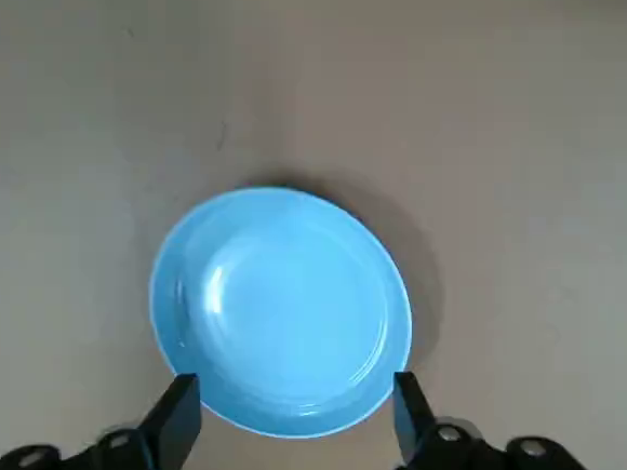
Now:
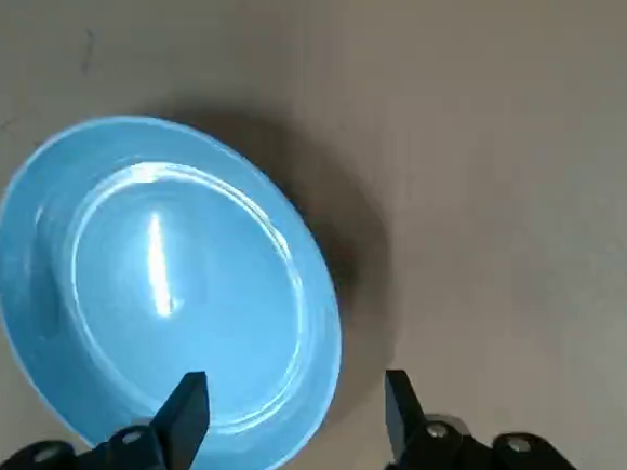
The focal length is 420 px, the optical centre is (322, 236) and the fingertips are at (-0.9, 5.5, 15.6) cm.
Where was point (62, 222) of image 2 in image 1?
[200, 258]
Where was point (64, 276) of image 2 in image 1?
[195, 295]
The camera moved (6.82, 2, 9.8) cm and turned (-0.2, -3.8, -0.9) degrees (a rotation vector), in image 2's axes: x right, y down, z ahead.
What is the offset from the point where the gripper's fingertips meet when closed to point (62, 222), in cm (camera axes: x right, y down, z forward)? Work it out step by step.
Match in image 1: (200, 258)
Lens distortion: small
With the camera's turn undone = (200, 258) rotated by (0.2, 3.8, 0.9) degrees = (229, 255)
Parallax in x = 229 − 62 = 167 px
Pixels from centre = 229 − 322 = -93 px
Depth = (focal length × move right − pixels from centre × move ahead) ÷ parallax = (420 × 6.82 − (-93) × 9.8) ÷ 167 = (2864.4 − (-911.4)) ÷ 167 = 3775.8 ÷ 167 = 22.6 cm
Right of the camera ≈ -14.2 cm
Down from the camera ≈ -0.8 cm
Offset = (right, down, depth) − fingertips = (-14.2, -0.8, 22.6) − (-0.9, 5.5, 15.6) = (-13.3, -6.3, 7.0) cm
Would the fingertips close on that exact spot? no
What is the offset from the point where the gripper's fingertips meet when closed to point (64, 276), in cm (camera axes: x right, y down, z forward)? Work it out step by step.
Match in image 1: (195, 295)
Lens distortion: small
With the camera's turn undone = (195, 295) rotated by (0.2, 3.8, 0.9) degrees = (224, 291)
Parallax in x = 224 − 64 = 160 px
Pixels from centre = 224 − 322 = -98 px
Depth = (focal length × move right − pixels from centre × move ahead) ÷ parallax = (420 × 6.82 − (-98) × 9.8) ÷ 160 = (2864.4 − (-960.4)) ÷ 160 = 3824.8 ÷ 160 = 23.9 cm
Right of the camera = (x − centre x) × depth ÷ focal length = (64 − 322) × 23.9 ÷ 420 = -14.7 cm
Down from the camera = (y − centre y) × depth ÷ focal length = (276 − 236) × 23.9 ÷ 420 = 2.3 cm
Offset = (right, down, depth) − fingertips = (-14.7, 2.3, 23.9) − (-0.9, 5.5, 15.6) = (-13.8, -3.2, 8.3) cm
Would the fingertips close on that exact spot? no
